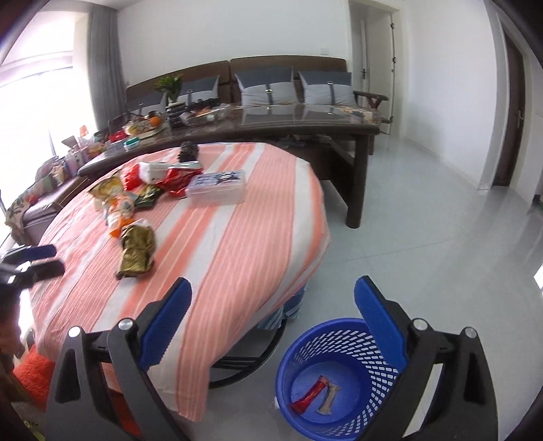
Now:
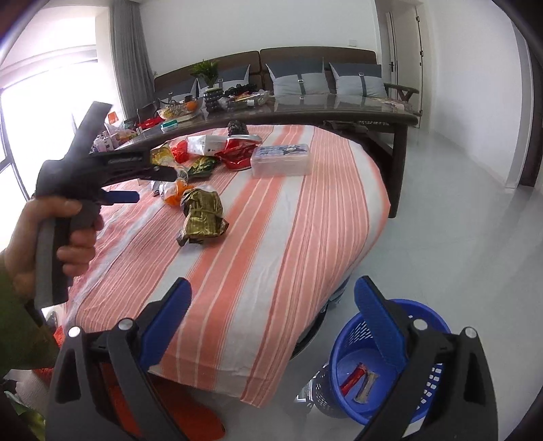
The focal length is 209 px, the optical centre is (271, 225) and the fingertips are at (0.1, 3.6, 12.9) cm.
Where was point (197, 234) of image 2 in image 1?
[128, 271]
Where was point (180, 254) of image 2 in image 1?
[119, 286]
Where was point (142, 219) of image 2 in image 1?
[94, 249]
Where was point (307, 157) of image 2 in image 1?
[241, 185]
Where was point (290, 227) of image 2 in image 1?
[209, 262]
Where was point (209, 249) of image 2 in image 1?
[141, 283]
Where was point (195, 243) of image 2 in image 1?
[131, 277]
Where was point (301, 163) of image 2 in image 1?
[234, 192]
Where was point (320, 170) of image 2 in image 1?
[255, 197]
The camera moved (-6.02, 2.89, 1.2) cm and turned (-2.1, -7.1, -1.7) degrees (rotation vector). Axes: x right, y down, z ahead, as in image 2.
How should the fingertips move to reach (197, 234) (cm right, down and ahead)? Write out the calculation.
Same point in image 1: (128, 271)
Lens distortion: too large to triangulate
Estimated depth ≈ 19.5 cm
Right of the camera ≈ -7.2 cm
Down from the camera ≈ 0.9 cm
Offset = (right, down, depth) - fingertips = (-7.2, 0.9, 19.5) - (0.1, 3.6, 12.9) = (-7.3, -2.7, 6.6) cm
Between the fingers? no
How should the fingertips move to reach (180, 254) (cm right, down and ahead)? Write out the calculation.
Same point in image 1: (119, 286)
Lens distortion: too large to triangulate
Estimated depth ≈ 19.9 cm
Right of the camera ≈ -9.4 cm
Down from the camera ≈ 2.9 cm
Offset = (right, down, depth) - fingertips = (-9.4, 2.9, 19.9) - (0.1, 3.6, 12.9) = (-9.5, -0.7, 7.0) cm
Between the fingers? no
